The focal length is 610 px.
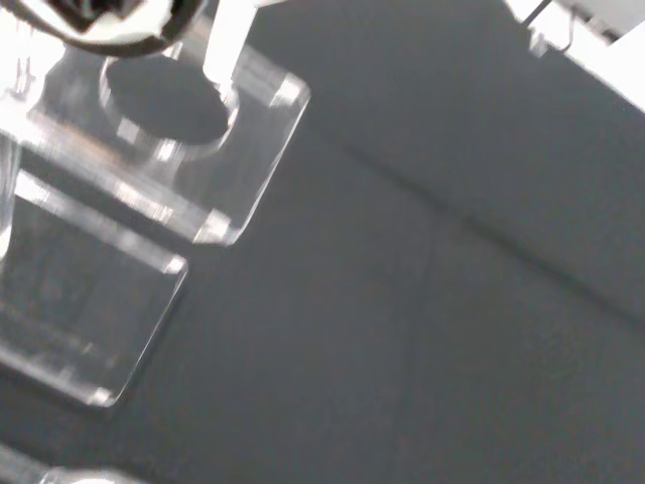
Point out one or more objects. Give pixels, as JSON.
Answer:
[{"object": "funnel", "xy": [224, 40]}]

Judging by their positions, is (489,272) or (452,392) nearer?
(452,392)

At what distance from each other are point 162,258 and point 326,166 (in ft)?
0.54

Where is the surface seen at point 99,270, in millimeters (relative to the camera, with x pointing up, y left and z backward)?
(-17, 136, -373)

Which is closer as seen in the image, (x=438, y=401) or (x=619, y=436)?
(x=438, y=401)

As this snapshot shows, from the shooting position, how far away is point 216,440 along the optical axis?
1.197 ft

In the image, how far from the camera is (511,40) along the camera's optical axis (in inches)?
28.47

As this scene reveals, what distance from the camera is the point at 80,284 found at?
1.195 ft

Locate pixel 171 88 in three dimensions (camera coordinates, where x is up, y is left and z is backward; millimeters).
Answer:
(116, 114, -461)

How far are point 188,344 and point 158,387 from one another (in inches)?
1.27

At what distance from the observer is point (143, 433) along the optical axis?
348 millimetres

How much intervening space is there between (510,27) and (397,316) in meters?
0.44

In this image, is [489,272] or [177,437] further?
[489,272]

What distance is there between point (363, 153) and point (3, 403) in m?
0.33

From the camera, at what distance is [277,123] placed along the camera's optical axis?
0.766ft

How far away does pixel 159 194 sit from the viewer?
0.20 metres

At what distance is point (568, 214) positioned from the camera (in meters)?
0.63

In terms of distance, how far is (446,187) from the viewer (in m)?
0.56
